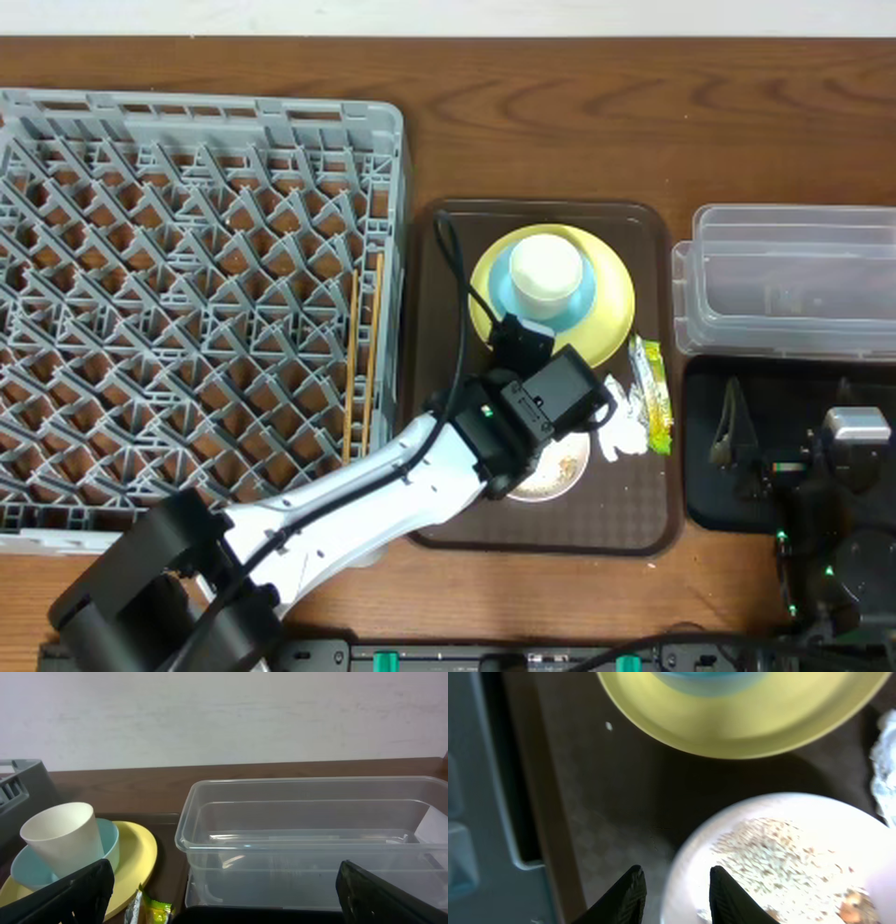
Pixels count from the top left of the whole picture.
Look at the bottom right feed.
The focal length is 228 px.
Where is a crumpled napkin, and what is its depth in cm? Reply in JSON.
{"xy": [885, 763], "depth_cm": 12.5}
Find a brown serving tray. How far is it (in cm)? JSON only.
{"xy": [543, 798], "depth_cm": 16.4}
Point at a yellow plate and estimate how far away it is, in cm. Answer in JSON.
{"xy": [742, 721], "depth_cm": 14.3}
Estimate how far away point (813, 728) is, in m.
0.13
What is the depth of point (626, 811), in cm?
15.8
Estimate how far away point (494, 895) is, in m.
0.12
